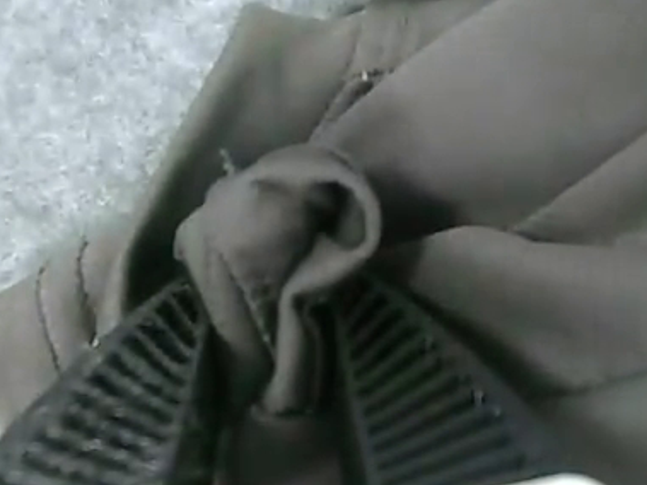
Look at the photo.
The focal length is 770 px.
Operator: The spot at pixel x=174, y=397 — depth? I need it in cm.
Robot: 9.9
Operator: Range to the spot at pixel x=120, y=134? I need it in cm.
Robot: 13.3
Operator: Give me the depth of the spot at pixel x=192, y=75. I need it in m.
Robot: 0.132
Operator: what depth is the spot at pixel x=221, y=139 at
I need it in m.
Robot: 0.124
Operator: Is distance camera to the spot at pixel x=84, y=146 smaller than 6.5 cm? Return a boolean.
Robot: false
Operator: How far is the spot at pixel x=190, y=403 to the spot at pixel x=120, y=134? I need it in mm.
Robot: 55
